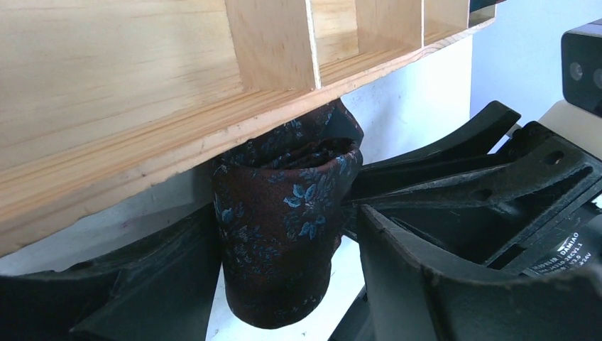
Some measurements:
How far must I push the gripper forward so the fingertips line up with the wooden tray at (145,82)? Tell me briefly. Answer: That'd be 1.7 centimetres.
Measure the gap from the fingertips to the fabric at (285,175). Tell me briefly. Answer: My estimate: 4.6 centimetres.
Should the end effector go left or right so it's aligned with the wooden tray? Tell me briefly. Answer: My answer: left.
